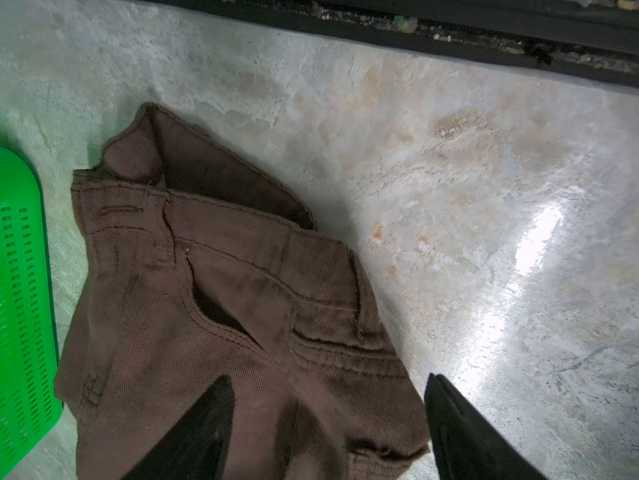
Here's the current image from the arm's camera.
Q: Please tell me the depth of the spot at x=62, y=333 as seen from the camera. Answer in cm.
A: 30.3
Q: Distance of the spot at x=52, y=152 from the lens (cm)?
A: 23.9
Q: Depth of the spot at x=181, y=443 from the viewer (cm)?
A: 6.6
Q: If you measured straight from the spot at x=200, y=242 to the spot at x=181, y=443 with a ruler, what would you get (cm)?
A: 13.1
Q: What's the distance from my viewpoint to the spot at x=200, y=242 (cm)?
A: 18.1
Q: Need to know the nearer one: the spot at x=383, y=135 or the spot at x=178, y=85.
A: spot at x=383, y=135
